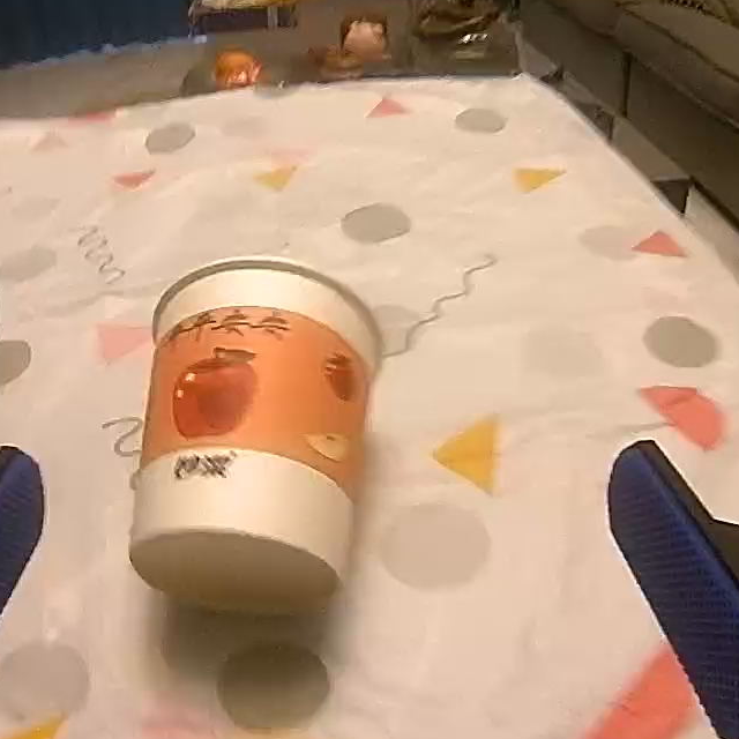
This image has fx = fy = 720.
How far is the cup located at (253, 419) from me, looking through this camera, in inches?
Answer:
It's roughly 6.3 in from the lens.
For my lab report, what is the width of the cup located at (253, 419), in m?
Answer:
Somewhere near 0.055 m.
